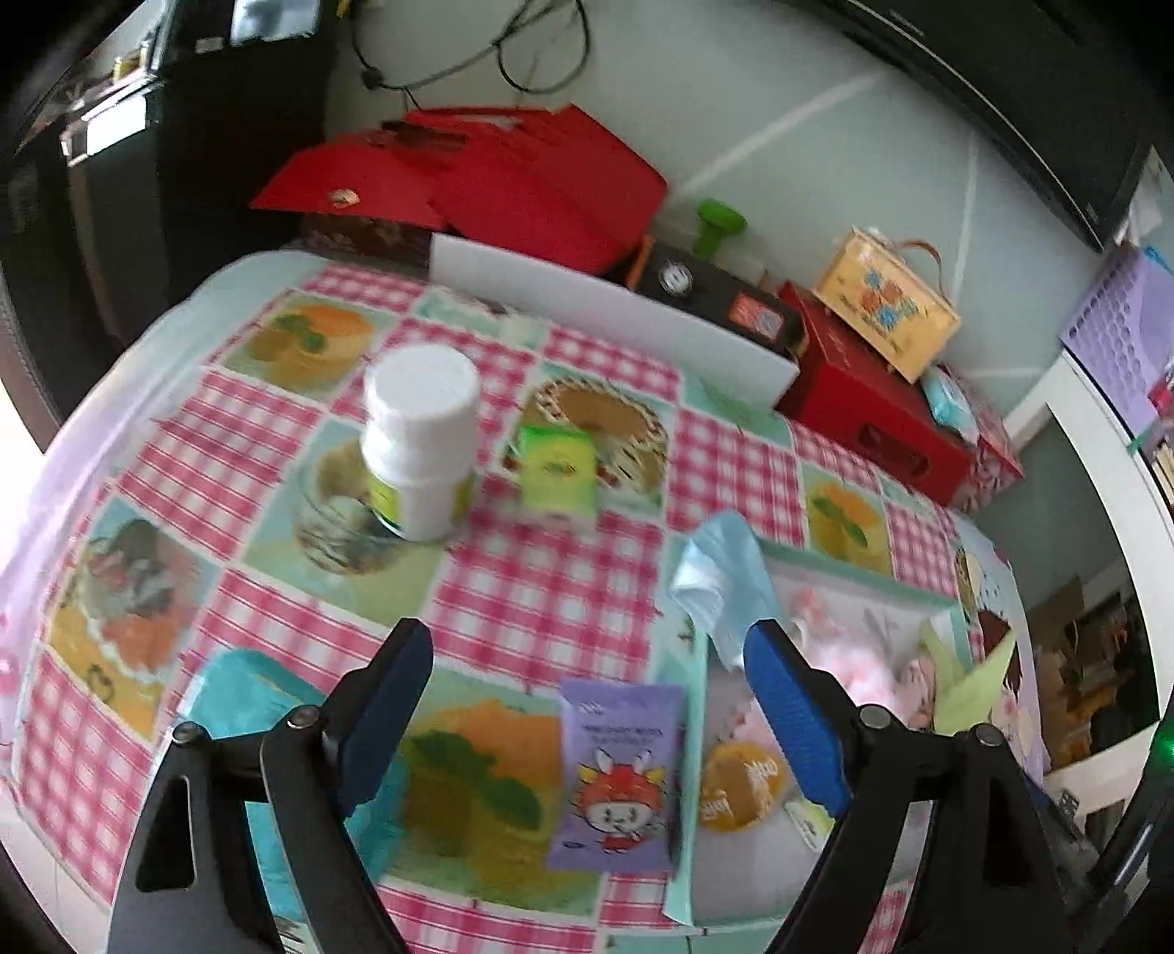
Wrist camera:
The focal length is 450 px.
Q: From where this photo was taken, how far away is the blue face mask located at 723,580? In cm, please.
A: 21.5 centimetres
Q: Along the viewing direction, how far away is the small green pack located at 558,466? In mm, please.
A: 276 millimetres
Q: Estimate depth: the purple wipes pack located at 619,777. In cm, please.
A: 18.9 centimetres
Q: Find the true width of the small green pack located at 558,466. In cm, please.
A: 4.7 centimetres
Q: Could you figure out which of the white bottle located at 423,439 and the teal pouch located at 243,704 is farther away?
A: the white bottle
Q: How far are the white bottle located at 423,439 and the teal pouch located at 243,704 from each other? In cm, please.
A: 12.5 centimetres
